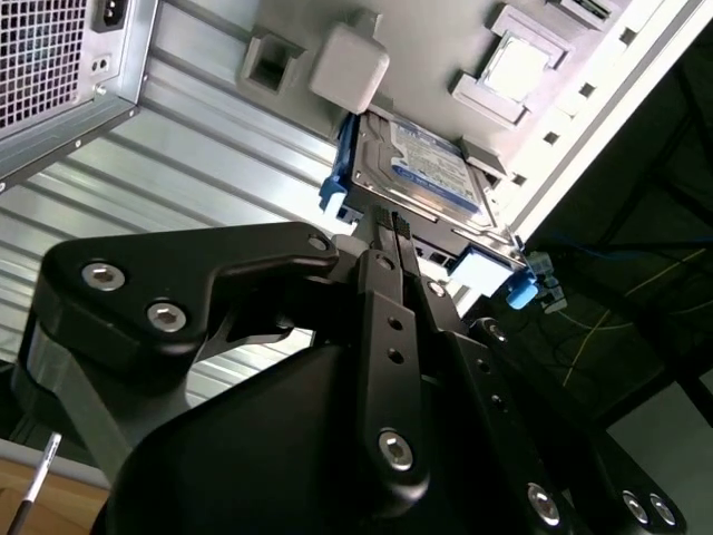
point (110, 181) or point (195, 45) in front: point (195, 45)
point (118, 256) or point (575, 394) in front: point (118, 256)
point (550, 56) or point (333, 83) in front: point (333, 83)
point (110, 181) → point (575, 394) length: 69.3in
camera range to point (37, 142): 9.6in
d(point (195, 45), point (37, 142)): 5.2in
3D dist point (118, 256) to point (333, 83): 5.5in
